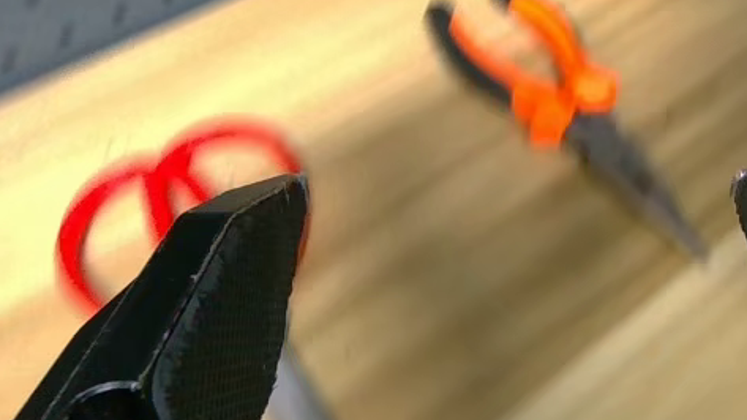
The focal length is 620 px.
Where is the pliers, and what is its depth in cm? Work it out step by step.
Location: (567, 112)
Opposite edges: (550, 147), (616, 78)
Size in pixels = √((616 - 550)² + (147 - 78)²) = 95 px
Actual size ≈ 4.0 cm
Distance = focal length × actual size / size in pixels = 620 × 4.0 / 95 = 26.1 cm
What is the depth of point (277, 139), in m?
0.269
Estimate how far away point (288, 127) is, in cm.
27.3
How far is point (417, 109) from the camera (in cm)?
28.0
